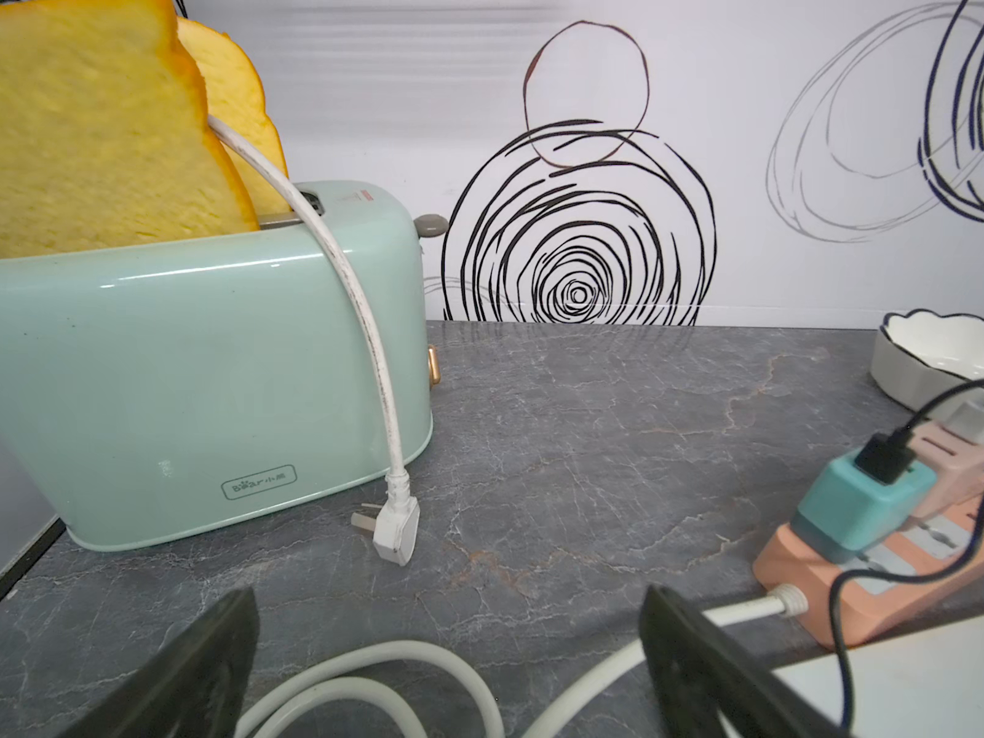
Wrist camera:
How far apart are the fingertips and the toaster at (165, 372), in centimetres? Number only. 16.6
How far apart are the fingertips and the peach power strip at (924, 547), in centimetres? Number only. 27.5
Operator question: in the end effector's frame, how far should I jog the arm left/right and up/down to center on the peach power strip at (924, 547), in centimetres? 24.7 to the right, 8.2 down
